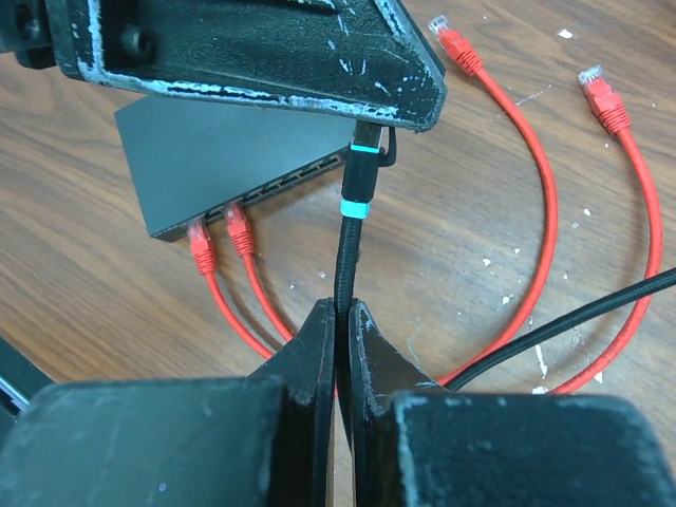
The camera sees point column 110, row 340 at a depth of 29.9 centimeters.
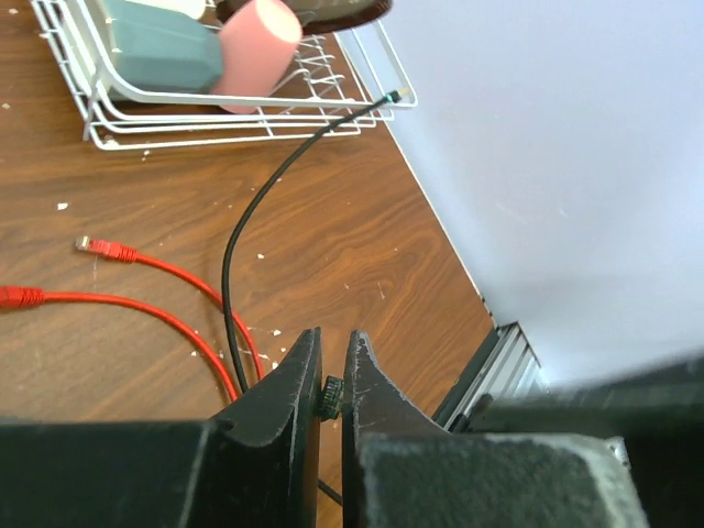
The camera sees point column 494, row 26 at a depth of 64.2 centimeters.
